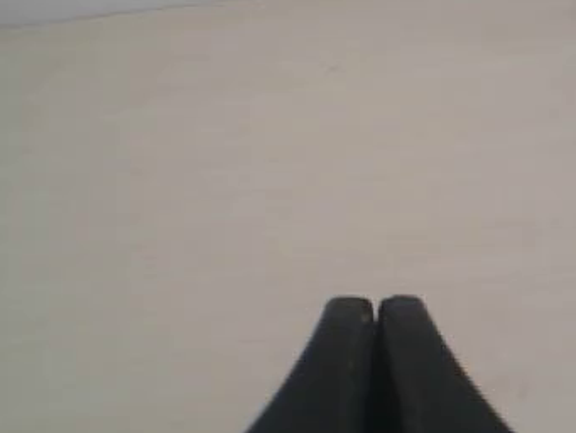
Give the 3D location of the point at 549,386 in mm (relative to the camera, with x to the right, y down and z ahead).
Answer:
(105, 68, 334)

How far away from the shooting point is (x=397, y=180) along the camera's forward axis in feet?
1.478

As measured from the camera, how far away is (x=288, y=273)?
0.403m

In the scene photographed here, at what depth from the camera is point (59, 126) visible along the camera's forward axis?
53.0 centimetres

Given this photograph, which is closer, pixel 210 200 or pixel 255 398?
pixel 255 398

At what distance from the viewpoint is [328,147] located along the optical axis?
48.1cm

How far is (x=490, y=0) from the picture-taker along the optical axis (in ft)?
2.014

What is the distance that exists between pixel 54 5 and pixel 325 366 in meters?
0.617

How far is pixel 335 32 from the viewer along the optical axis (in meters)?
0.597

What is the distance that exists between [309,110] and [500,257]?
17.3 centimetres

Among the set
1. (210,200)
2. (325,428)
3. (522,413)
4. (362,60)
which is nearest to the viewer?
(325,428)

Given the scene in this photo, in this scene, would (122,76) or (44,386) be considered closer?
(44,386)

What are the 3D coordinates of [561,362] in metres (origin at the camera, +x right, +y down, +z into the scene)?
(0.112, 0.060, 0.342)

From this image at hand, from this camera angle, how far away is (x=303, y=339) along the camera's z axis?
37.0 cm

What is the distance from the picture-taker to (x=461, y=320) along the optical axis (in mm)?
367

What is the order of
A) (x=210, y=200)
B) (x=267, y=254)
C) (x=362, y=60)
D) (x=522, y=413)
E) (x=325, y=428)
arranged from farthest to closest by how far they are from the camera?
(x=362, y=60) → (x=210, y=200) → (x=267, y=254) → (x=522, y=413) → (x=325, y=428)

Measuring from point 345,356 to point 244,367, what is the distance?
268 millimetres

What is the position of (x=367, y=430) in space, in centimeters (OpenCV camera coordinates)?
(0.9, 2.4, 9.8)

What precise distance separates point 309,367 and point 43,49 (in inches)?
22.23

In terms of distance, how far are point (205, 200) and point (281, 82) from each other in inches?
5.05

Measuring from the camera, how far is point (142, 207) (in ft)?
1.499
